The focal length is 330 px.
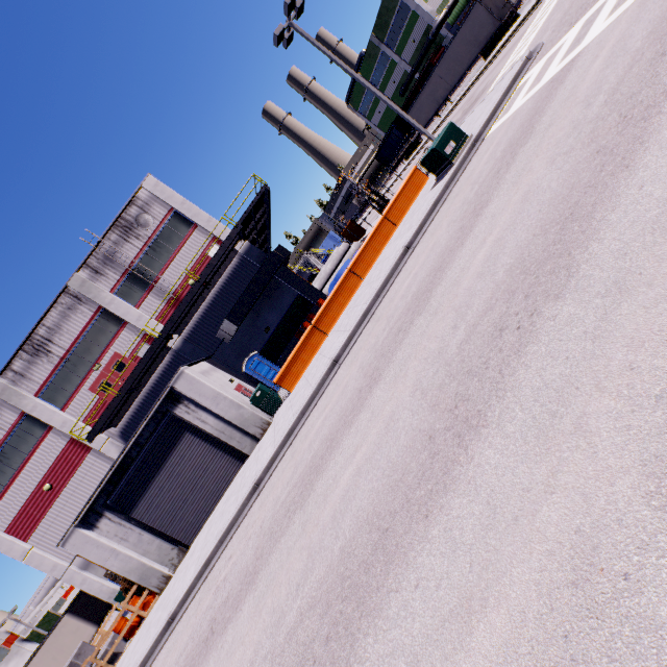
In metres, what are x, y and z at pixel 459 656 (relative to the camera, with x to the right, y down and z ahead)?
(0.97, 2.50, 2.58)

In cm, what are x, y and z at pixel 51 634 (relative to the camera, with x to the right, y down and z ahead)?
(-1936, 2065, 2291)

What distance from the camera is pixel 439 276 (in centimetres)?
804

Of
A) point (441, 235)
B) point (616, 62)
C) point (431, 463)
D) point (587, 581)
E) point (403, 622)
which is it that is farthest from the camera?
point (441, 235)

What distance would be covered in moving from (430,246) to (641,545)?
9.26 m

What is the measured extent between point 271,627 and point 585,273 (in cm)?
680

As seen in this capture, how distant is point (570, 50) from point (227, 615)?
1690 cm

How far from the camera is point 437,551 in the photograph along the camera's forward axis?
335 centimetres

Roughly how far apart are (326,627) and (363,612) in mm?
774

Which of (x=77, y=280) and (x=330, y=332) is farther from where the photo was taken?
(x=77, y=280)

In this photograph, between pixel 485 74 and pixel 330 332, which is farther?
pixel 485 74

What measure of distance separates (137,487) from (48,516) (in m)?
12.1

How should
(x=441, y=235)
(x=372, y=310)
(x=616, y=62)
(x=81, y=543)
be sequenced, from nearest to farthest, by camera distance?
(x=616, y=62) < (x=441, y=235) < (x=372, y=310) < (x=81, y=543)

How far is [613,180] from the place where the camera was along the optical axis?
4.32m

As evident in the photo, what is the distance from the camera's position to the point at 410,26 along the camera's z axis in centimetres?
4703

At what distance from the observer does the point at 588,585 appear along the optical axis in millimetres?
2145

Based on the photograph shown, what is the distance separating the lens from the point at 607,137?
507 cm

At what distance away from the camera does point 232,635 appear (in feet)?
21.2

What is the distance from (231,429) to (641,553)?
612 inches

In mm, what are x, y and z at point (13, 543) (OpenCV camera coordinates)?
(-20030, 13125, 20844)

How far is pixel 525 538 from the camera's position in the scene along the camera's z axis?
2660 mm

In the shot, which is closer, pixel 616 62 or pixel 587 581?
pixel 587 581

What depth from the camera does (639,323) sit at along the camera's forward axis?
2.87 m
